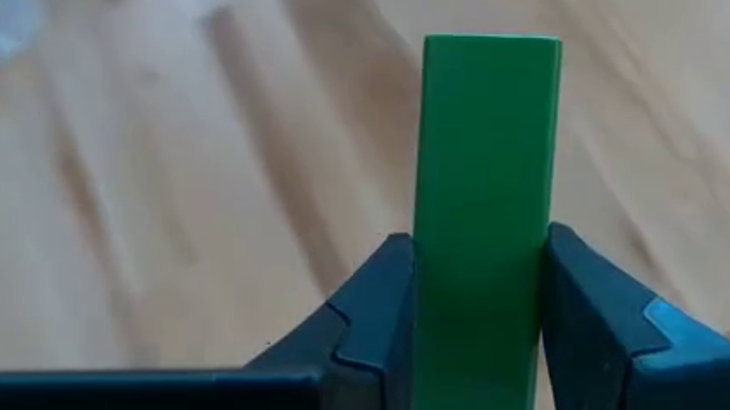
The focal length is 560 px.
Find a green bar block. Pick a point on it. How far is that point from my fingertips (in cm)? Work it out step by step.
Where the fingertips would meet: at (474, 254), depth ≈ 10.9 cm
Green bar block: at (489, 73), depth ≈ 10.0 cm
Ahead = object depth - fingertip depth = 10.0 - 10.9 = -0.9 cm
Right of the fingertips ≈ 0.2 cm
Down from the fingertips ≈ -3.4 cm
Straight-line distance = sqrt(ahead^2 + right^2 + down^2) = sqrt((-0.9)^2 + 0.2^2 + (-3.4)^2) = 3.5 cm
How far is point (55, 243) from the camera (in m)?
0.29
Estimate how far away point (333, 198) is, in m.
0.26
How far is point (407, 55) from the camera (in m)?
0.27
